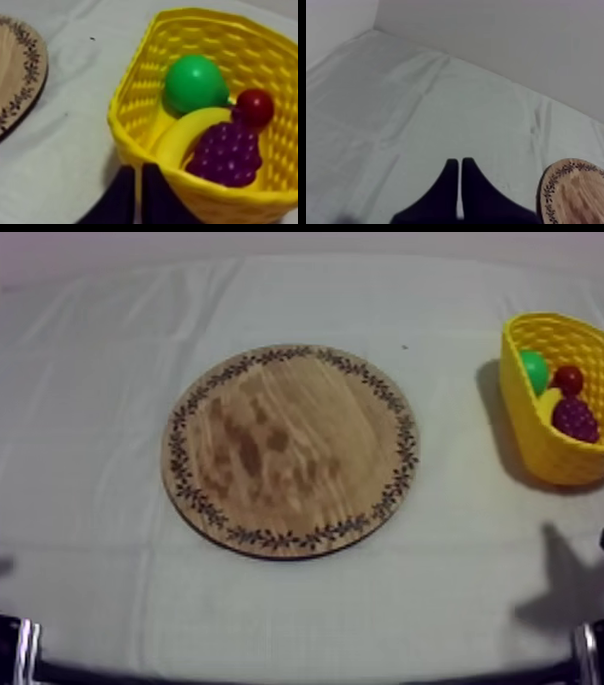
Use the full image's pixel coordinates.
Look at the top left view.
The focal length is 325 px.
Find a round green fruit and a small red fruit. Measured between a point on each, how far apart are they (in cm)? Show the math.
Round green fruit: at (195, 83), depth ≈ 34.3 cm
Small red fruit: at (255, 107), depth ≈ 35.2 cm
Difference in the image plane ≈ 7.5 cm
Depth difference = 35.2 − 34.3 = 0.9 cm
Straight-line distance = √(difference in the image plane² + depth difference²) = √(7.5² + 0.9²) = 7.6 cm
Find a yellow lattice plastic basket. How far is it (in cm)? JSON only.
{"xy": [295, 85], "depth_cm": 34.0}
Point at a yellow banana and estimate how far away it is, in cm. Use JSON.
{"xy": [183, 134], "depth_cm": 31.4}
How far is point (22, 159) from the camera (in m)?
0.304
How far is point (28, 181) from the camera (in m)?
0.288
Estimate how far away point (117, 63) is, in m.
0.431
